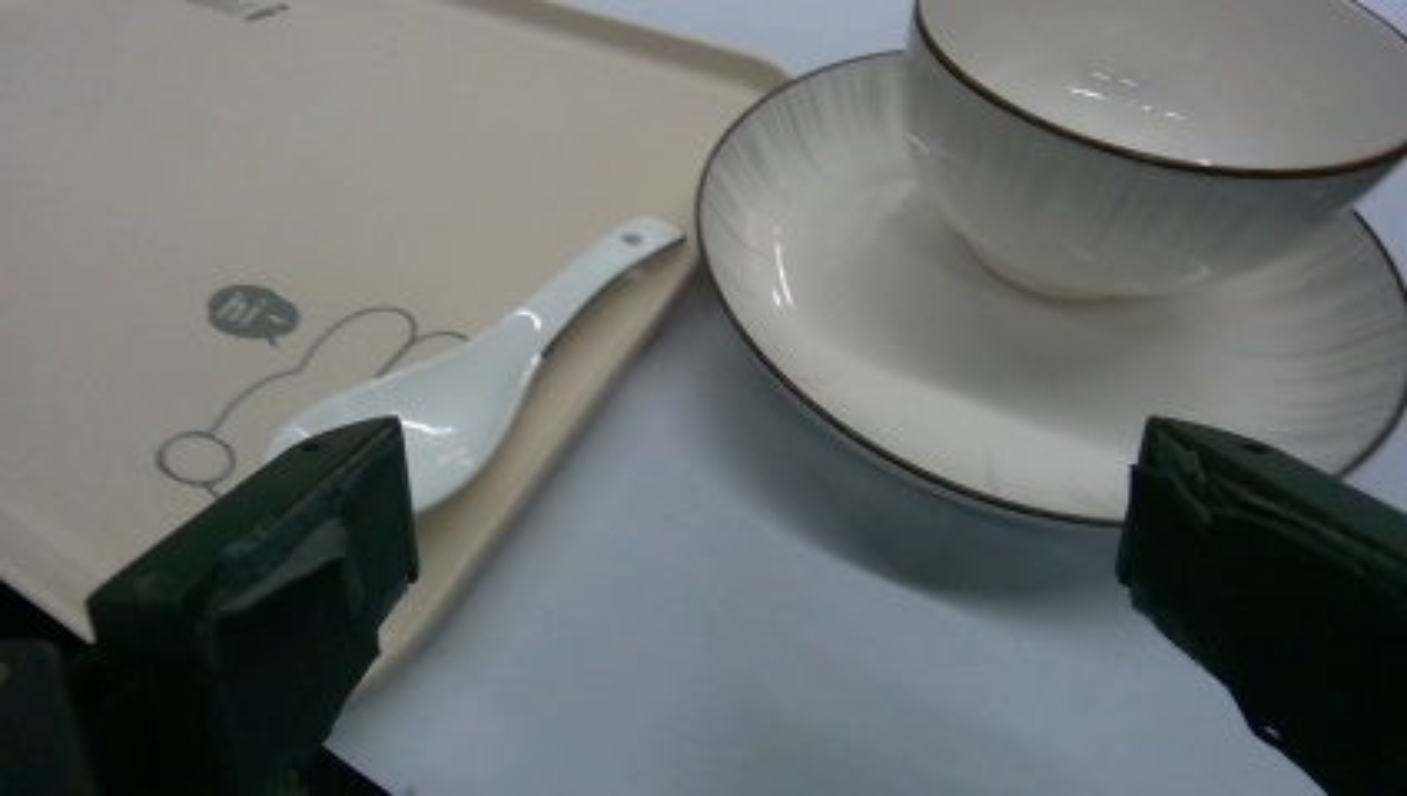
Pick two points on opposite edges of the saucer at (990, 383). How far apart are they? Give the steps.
Real size ≈ 16.7 cm
Edge pixels: (703, 195), (1381, 436)
Size in pixels = √((1381 − 703)² + (436 − 195)²) = 720 px
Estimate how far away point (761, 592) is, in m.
0.166
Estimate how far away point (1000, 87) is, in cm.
21.3
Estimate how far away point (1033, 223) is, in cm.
16.6
